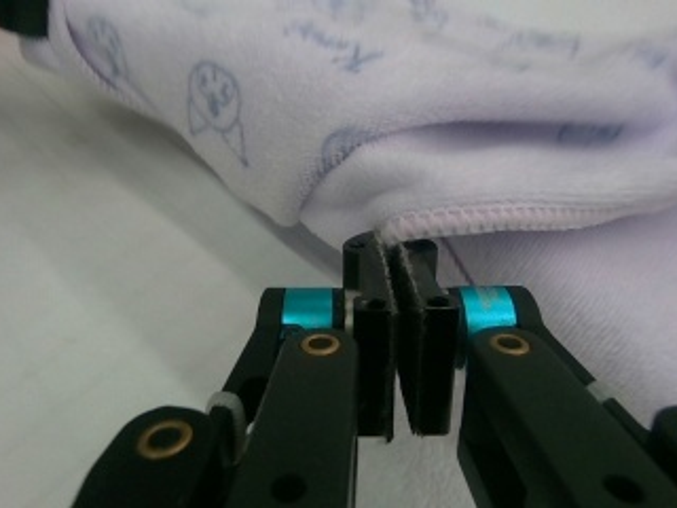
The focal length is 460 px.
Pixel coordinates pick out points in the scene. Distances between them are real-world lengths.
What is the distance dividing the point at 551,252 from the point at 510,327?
0.189 ft

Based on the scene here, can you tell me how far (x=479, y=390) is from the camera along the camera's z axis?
69mm

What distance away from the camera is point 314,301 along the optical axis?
0.286 feet

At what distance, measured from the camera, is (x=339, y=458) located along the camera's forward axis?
0.05 meters

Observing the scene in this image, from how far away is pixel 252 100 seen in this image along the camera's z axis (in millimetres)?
146

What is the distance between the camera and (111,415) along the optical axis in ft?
0.43

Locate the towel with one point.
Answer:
[483, 138]

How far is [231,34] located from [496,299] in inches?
4.92

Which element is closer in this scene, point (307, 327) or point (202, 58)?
point (307, 327)

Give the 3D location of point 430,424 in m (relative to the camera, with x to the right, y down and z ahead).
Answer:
(0.017, 0.031, 0.082)

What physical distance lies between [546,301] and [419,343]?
0.06m

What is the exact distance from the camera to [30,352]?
151mm

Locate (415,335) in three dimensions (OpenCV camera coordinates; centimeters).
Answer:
(1.4, 1.4, 8.1)

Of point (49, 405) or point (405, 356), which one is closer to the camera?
point (405, 356)

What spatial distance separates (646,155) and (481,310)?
181 mm

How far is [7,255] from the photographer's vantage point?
0.586 feet

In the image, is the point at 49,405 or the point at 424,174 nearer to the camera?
the point at 424,174

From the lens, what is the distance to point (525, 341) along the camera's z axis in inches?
2.82
